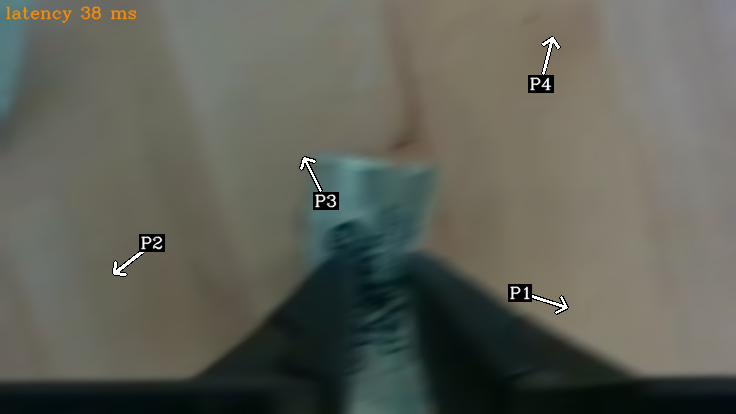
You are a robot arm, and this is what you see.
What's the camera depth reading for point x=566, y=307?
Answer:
11.5 cm
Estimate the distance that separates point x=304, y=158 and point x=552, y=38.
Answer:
5.7 cm
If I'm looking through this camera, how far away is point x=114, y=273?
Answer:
10.1 cm
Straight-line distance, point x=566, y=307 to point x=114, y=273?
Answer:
9.6 cm
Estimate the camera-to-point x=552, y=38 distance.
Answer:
10.7 cm
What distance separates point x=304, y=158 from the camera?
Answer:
10.3 cm
